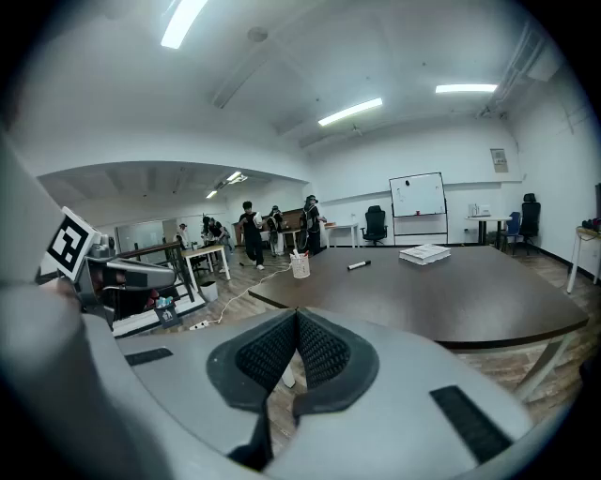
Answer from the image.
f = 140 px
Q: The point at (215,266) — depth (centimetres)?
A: 400.2
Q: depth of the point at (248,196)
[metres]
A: 6.376
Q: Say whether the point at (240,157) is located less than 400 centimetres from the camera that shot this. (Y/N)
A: Y
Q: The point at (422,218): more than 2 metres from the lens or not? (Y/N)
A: Y
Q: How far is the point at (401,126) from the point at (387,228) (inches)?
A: 104.3
